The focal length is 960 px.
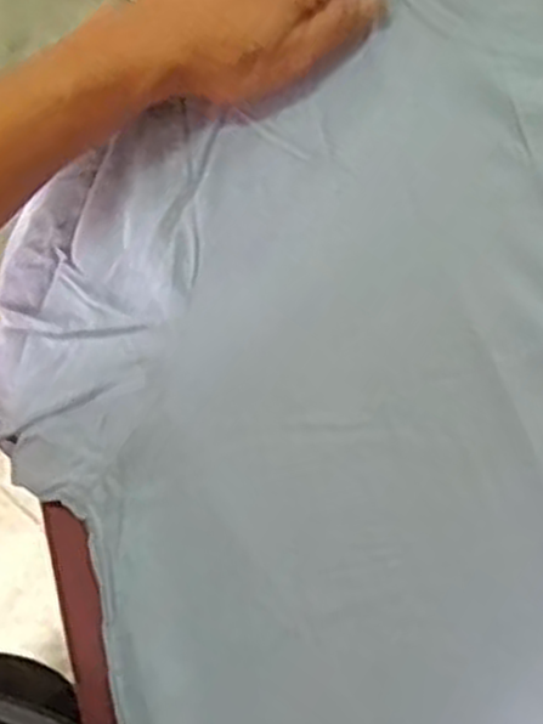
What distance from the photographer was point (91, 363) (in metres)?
0.44

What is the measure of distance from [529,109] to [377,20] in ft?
0.29

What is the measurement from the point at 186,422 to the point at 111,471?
3.8 cm

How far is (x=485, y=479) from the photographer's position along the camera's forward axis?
0.43 metres

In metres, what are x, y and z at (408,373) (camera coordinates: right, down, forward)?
(0.063, 0.005, 0.440)

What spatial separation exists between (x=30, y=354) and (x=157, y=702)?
160mm

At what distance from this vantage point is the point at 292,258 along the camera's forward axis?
17.64 inches

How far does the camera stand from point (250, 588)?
0.42 metres

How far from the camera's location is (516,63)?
18.34 inches

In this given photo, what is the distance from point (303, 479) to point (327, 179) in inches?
5.59

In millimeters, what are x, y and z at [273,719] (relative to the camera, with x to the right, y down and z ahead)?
(2, 148, 414)

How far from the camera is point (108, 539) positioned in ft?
1.37

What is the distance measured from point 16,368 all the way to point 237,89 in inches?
6.48

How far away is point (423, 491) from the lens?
432mm

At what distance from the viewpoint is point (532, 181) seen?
0.45 metres

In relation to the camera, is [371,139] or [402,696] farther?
[371,139]

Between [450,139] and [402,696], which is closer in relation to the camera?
[402,696]

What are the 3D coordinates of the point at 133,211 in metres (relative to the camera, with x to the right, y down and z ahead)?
(-0.065, -0.071, 0.454)

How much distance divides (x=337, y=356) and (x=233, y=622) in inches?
4.85

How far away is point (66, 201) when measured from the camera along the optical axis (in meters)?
0.46
